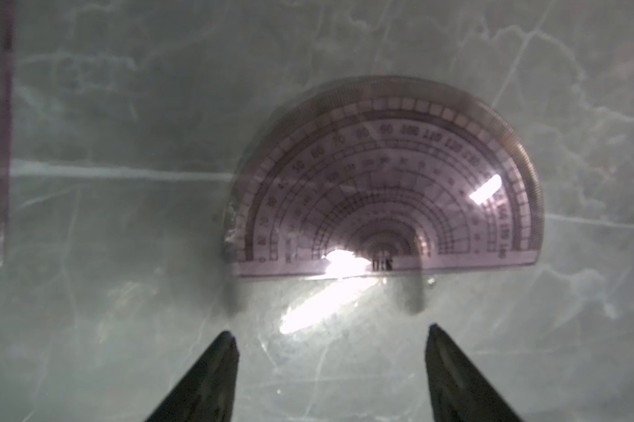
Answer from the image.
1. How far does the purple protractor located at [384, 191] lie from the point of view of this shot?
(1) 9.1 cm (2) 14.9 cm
(1)
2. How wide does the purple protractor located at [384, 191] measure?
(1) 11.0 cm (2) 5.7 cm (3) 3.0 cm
(2)
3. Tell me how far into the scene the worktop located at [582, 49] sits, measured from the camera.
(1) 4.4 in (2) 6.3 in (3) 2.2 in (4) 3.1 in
(4)
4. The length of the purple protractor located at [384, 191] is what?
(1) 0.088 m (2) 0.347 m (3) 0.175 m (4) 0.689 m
(1)
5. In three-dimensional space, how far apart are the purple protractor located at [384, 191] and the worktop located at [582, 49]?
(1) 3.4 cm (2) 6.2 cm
(2)
